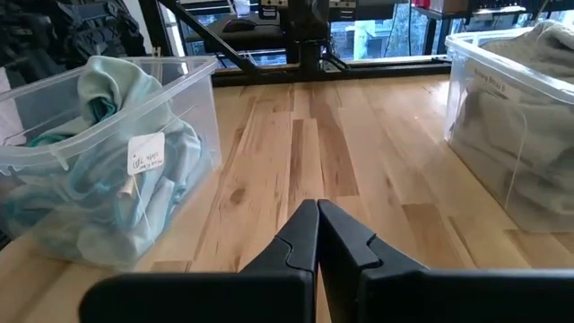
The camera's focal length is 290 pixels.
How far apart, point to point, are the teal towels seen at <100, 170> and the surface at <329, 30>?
593 mm
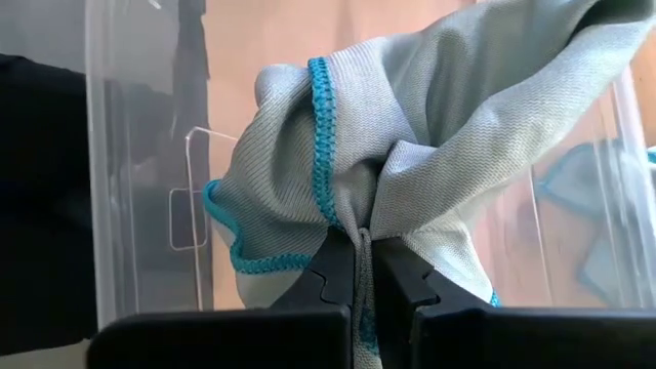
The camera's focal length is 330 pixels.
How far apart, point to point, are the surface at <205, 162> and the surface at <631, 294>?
323 mm
